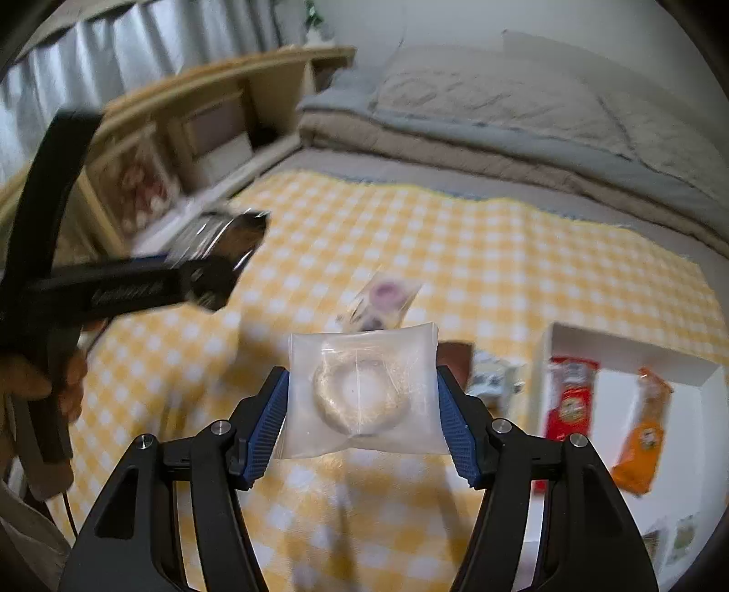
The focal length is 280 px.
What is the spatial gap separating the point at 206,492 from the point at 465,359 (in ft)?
0.766

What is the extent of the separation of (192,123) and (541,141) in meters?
0.786

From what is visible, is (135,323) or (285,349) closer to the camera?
(285,349)

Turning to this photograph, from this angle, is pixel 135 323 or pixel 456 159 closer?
pixel 135 323

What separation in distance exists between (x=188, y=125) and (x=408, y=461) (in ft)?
2.367

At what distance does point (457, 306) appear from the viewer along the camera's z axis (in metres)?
0.290

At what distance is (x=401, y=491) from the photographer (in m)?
0.174

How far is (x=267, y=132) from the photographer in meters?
0.784

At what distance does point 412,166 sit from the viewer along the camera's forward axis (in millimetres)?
571

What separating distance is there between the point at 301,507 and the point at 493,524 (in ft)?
0.603

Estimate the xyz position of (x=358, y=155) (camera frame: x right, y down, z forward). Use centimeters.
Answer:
(0.3, -35.1, 61.7)

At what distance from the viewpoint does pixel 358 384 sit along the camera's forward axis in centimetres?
11.7

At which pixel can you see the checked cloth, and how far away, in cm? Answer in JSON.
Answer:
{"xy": [501, 255], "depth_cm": 32.3}

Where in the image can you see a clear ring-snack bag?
[360,392]

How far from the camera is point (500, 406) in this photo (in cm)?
19.2

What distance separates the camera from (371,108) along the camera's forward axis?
22.33 inches

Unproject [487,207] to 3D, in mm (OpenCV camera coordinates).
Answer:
(206, -148, 394)

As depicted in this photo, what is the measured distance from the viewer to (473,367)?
215 mm

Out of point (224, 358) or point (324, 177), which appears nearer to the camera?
point (224, 358)
